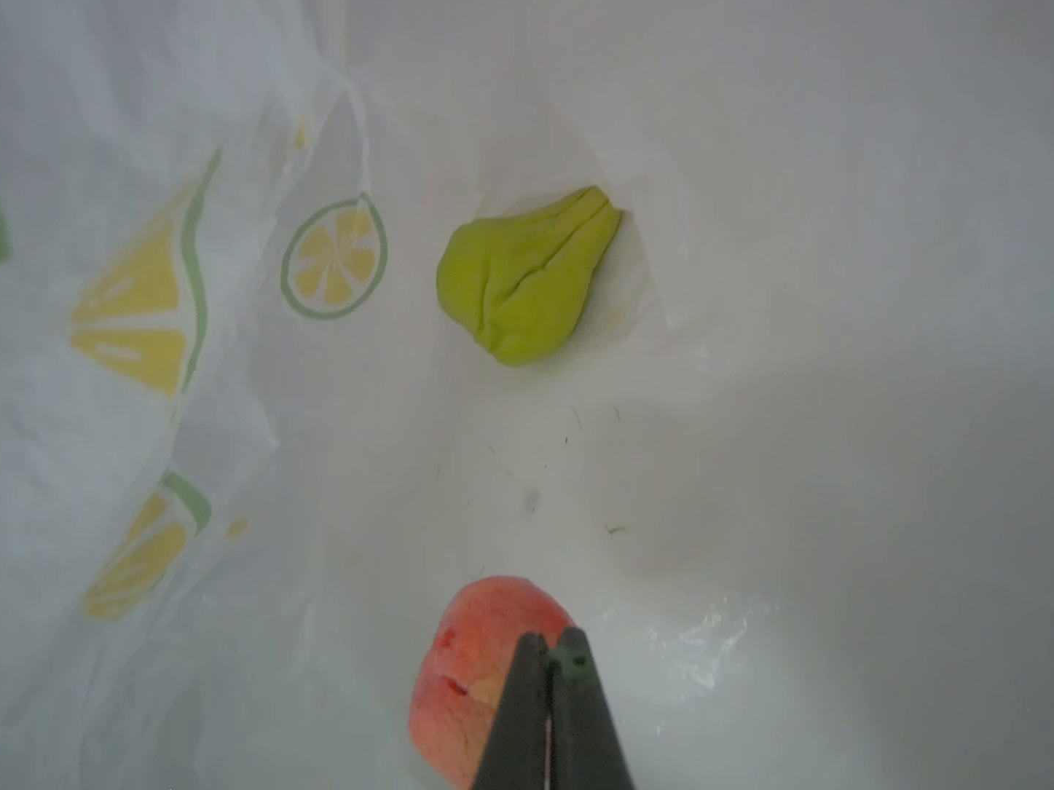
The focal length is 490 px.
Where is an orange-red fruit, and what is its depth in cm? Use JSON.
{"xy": [474, 678], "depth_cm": 9.7}
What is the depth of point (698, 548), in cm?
15.4
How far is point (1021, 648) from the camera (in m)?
0.103
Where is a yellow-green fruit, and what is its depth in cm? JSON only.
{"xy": [525, 278], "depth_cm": 17.8}
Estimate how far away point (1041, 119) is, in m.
0.116
